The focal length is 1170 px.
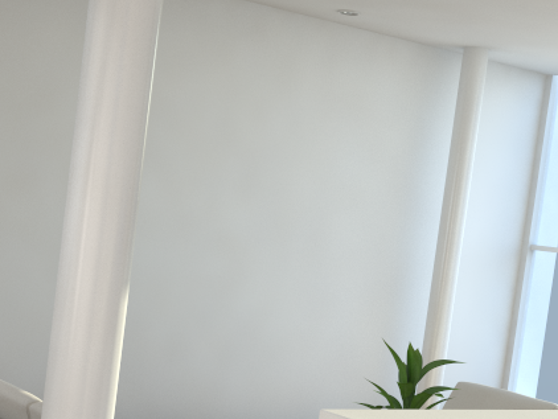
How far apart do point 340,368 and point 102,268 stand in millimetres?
4843

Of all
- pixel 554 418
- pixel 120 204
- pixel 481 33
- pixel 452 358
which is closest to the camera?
pixel 120 204

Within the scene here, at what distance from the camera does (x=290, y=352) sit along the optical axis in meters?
6.76

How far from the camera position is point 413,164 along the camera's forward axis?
7.25m

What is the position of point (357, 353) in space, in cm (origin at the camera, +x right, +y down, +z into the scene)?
(47, 87, 708)

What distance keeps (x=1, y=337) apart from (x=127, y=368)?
756mm

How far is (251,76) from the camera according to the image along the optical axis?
6.44 metres

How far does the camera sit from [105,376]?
90.8 inches

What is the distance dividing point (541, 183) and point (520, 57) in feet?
3.24

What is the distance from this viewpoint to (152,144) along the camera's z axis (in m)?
6.08

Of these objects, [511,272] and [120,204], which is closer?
[120,204]

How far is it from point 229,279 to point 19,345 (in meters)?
1.30

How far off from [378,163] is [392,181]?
0.52 feet

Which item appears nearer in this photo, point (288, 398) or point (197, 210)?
point (197, 210)

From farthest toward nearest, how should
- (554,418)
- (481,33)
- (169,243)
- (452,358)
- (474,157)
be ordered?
(452,358) > (474,157) > (481,33) > (169,243) > (554,418)

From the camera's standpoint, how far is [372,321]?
714 centimetres

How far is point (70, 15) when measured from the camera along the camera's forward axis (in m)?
5.73

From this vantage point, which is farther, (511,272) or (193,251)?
(511,272)

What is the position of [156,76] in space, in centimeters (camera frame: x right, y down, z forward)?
(-63, -69, 606)

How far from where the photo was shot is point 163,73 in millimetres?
6086

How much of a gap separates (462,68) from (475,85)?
5.4 inches

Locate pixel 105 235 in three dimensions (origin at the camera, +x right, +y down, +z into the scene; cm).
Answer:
(-34, 5, 229)

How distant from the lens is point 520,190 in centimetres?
787
